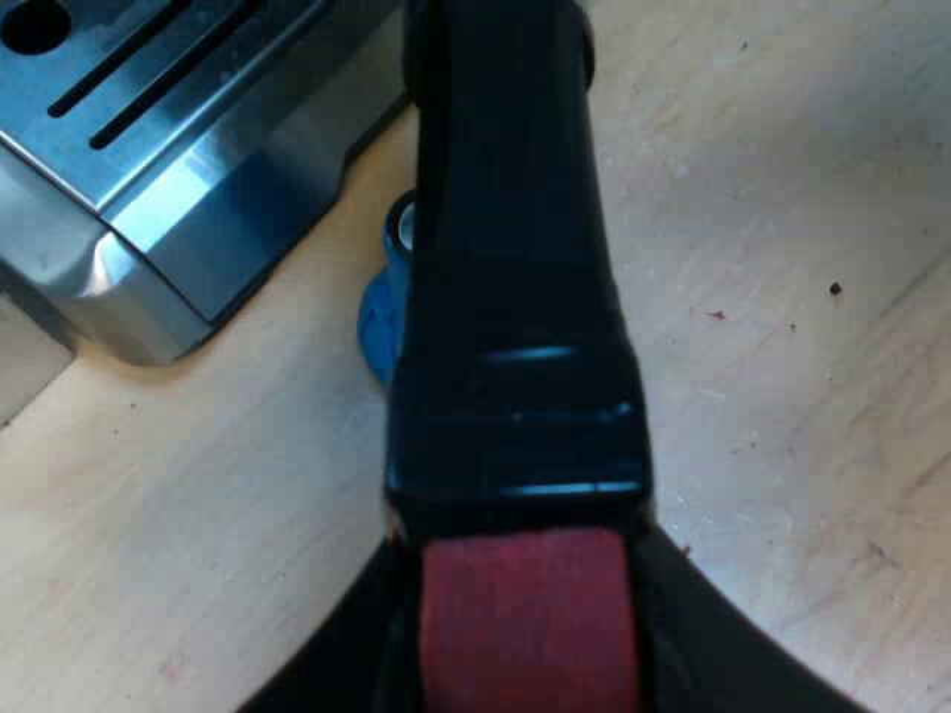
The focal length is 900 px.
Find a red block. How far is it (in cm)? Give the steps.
Pixel: (523, 654)
Endpoints: (419, 620), (635, 620)
Apparent size = 635 - 419 = 216 px
Actual size ≈ 2.0 cm
Depth = focal length * actual size / apparent size = 900 * 2.0 / 216 = 8.3 cm
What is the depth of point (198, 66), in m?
0.24
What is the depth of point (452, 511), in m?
0.09
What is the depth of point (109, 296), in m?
0.23
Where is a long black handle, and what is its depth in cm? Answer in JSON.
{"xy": [513, 268], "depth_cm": 9.4}
